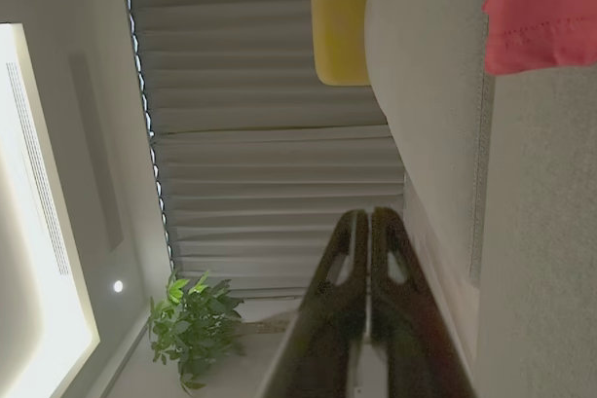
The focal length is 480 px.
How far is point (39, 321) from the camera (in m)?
3.088
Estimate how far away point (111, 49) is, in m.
3.583
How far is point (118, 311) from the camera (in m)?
3.884
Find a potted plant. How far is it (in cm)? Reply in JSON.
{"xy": [193, 318], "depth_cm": 340.7}
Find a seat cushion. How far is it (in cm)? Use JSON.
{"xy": [448, 85], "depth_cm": 63.6}
